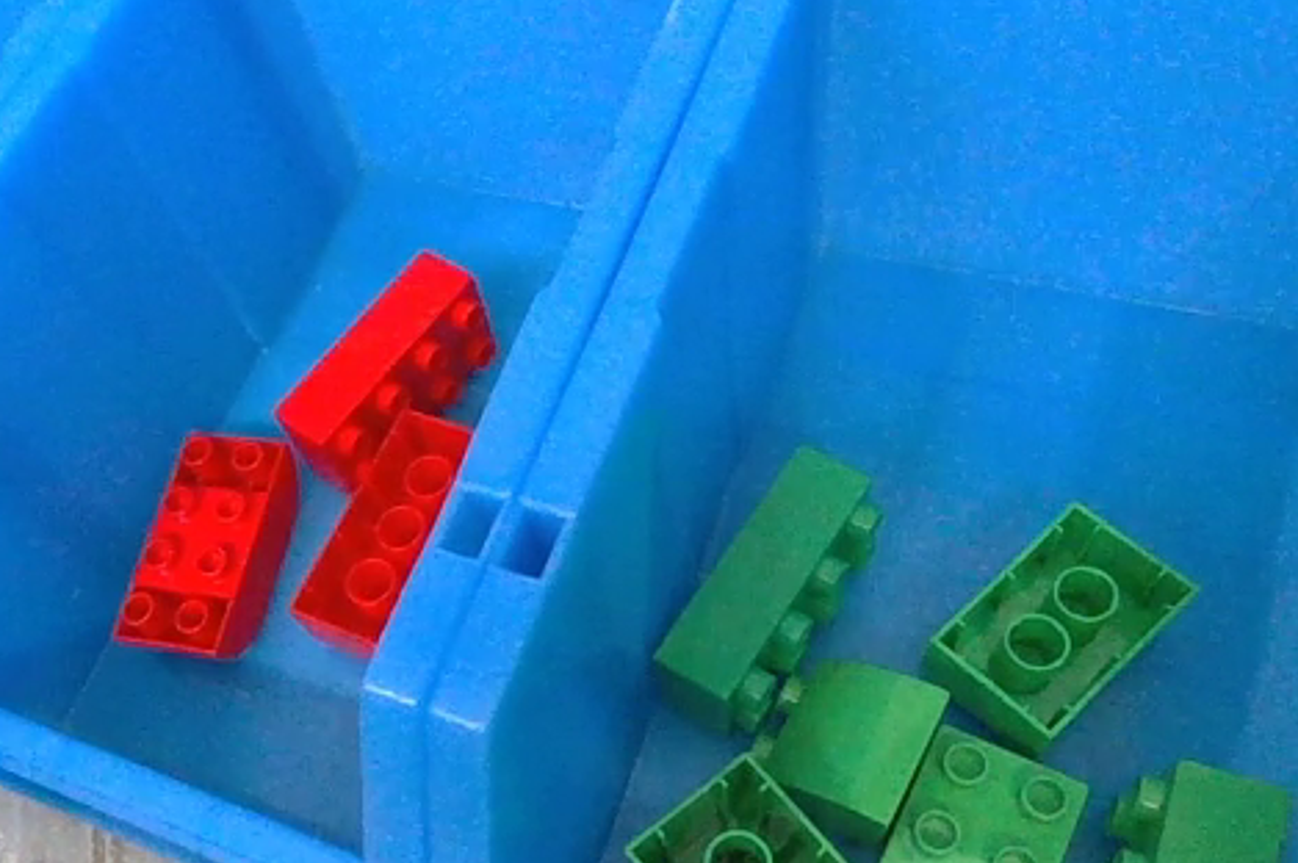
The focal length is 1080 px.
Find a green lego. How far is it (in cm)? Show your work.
Pixel: (1053, 632)
Edges: (971, 711), (1134, 544)
Span in pixels = sqrt((1134 - 971)^2 + (711 - 544)^2) = 233 px
True span: about 5.0 cm
Distance from the camera = focal length * true span / span in pixels = 1080 * 5.0 / 233 = 23.2 cm
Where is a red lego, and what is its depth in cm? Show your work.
Pixel: (413, 349)
Edges: (307, 457), (477, 287)
Span in pixels = sqrt((477 - 307)^2 + (457 - 287)^2) = 240 px
True span: about 6.6 cm
Distance from the camera = focal length * true span / span in pixels = 1080 * 6.6 / 240 = 29.7 cm
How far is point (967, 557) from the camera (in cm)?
26.5
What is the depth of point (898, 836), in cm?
22.2
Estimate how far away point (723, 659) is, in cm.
23.5
